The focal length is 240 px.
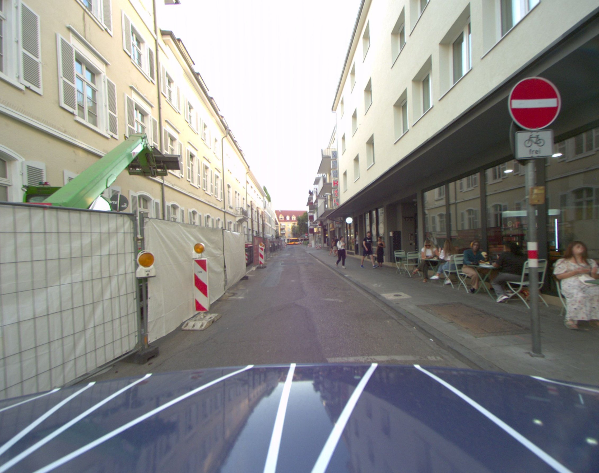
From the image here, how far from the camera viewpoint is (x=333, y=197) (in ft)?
93.0

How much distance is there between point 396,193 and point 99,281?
10947mm

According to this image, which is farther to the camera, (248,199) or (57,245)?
(248,199)

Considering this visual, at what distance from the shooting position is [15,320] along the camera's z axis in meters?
2.06

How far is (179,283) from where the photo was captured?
420cm

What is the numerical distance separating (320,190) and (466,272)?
889 inches

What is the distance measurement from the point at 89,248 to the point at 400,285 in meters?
7.82

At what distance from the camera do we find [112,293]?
2879 mm

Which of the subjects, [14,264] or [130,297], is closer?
[14,264]

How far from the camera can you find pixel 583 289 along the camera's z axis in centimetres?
362

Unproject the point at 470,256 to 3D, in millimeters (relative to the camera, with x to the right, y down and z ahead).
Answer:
(4068, 487, 5813)

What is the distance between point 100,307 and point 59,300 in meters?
0.43

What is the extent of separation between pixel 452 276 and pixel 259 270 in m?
10.3

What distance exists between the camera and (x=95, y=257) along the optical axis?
2708 millimetres

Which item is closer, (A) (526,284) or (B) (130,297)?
(B) (130,297)

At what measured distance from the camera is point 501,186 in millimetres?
9519

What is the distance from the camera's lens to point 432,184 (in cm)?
822

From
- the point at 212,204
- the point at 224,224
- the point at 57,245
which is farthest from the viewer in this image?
the point at 224,224

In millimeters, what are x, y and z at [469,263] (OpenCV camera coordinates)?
(4005, 642, 5760)

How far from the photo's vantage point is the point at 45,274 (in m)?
2.23

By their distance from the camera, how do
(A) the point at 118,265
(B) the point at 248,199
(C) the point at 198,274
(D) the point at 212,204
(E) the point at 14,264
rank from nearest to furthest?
(E) the point at 14,264
(A) the point at 118,265
(C) the point at 198,274
(D) the point at 212,204
(B) the point at 248,199

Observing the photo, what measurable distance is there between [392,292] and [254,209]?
39760 mm

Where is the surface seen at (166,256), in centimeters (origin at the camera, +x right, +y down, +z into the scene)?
(-216, 32, 383)
